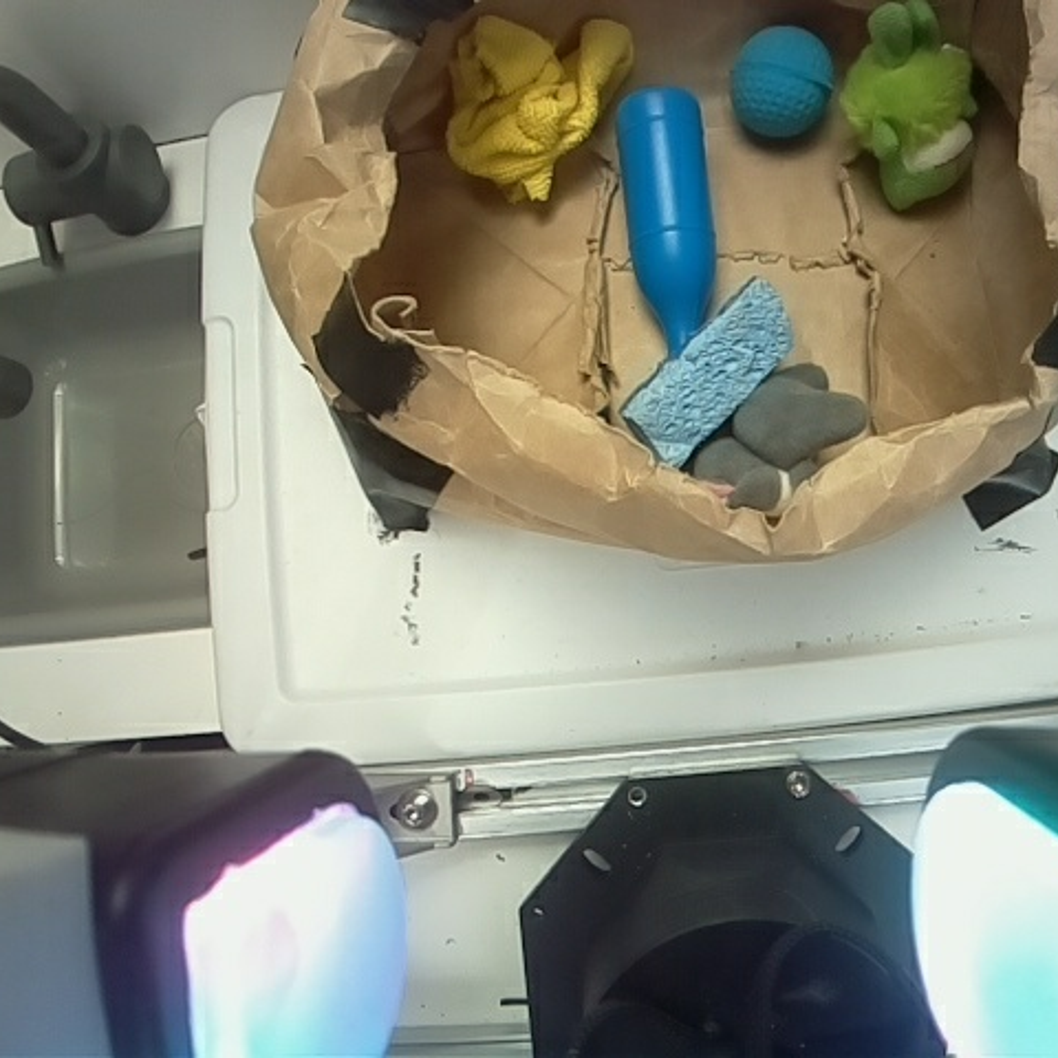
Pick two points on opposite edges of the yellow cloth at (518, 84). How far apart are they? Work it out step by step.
Real size ≈ 5.8 cm
Edges: (456, 47), (594, 129)
Size in the image = √((594 − 456)² + (129 − 47)²) = 161 px
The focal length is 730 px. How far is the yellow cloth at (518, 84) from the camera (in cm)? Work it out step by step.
Depth = focal length × real size ÷ size in the image = 730 × 5.8 ÷ 161 = 26.3 cm
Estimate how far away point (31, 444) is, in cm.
37.5
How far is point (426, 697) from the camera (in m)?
0.284
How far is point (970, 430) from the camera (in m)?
0.169
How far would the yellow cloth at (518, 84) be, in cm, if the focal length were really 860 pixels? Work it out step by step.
Depth = focal length × real size ÷ size in the image = 860 × 5.8 ÷ 161 = 31.0 cm
